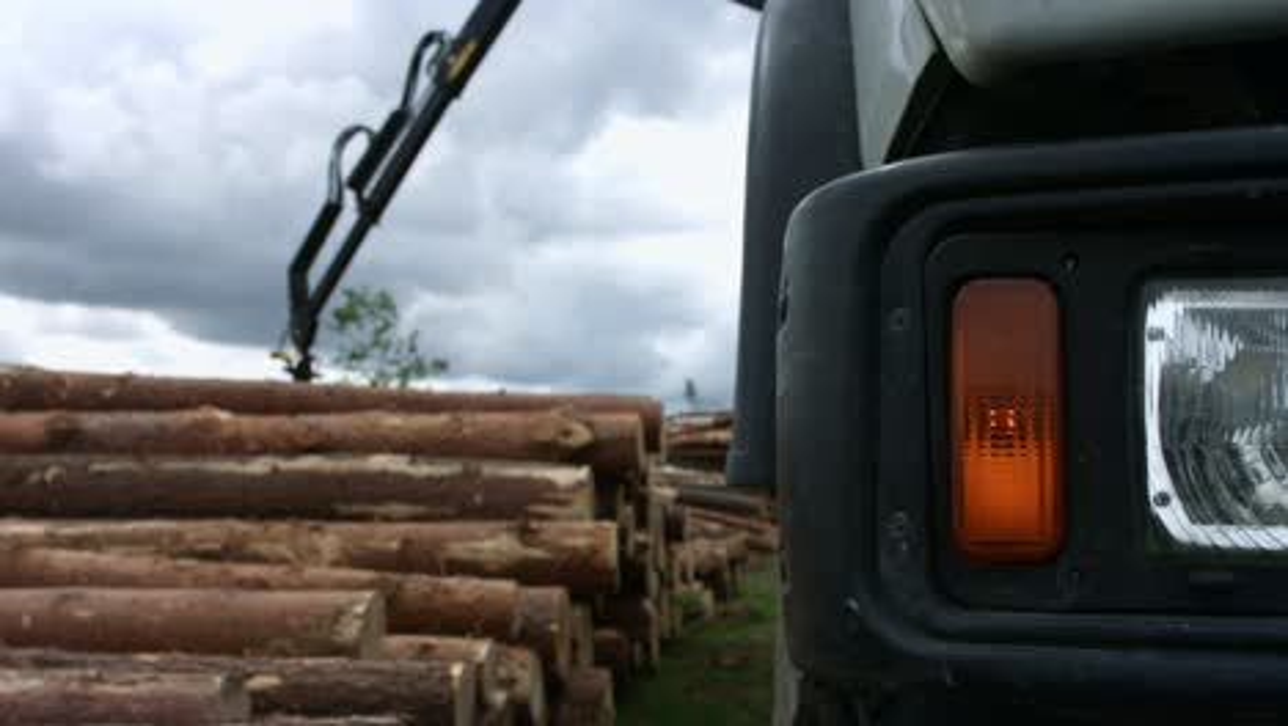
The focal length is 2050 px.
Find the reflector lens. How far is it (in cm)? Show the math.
Position in the image: (1005, 422)
Opposite edges: (1005, 279), (1008, 559)
Apparent span = √((1008 - 1005)² + (559 - 279)²) = 280 px
True span ≈ 14.5 cm
Depth = focal length · true span / apparent span = 2050 · 14.5 / 280 = 106.2 cm
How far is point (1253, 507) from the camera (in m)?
1.039
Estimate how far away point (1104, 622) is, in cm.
105.0
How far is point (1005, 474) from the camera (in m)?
1.056
